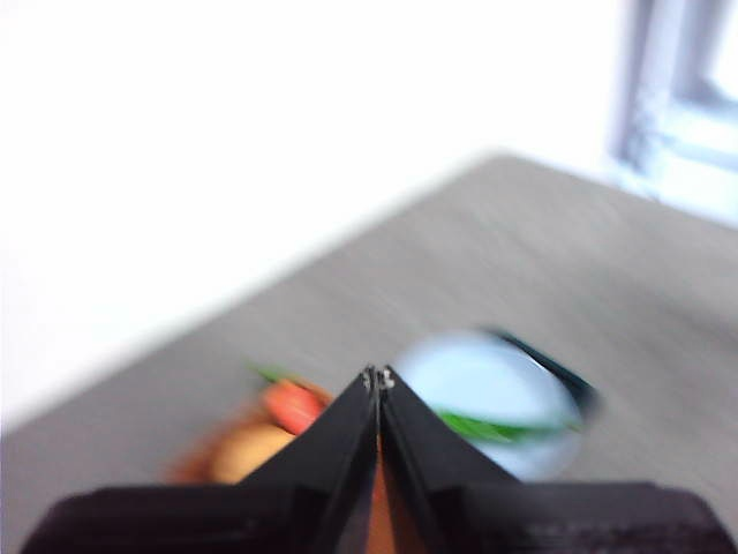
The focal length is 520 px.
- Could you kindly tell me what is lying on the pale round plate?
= A long green item
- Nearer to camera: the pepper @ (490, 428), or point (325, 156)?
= pepper @ (490, 428)
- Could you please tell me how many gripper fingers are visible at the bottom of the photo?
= Two fingers
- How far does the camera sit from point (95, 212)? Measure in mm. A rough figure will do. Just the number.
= 666
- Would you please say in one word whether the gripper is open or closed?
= Closed
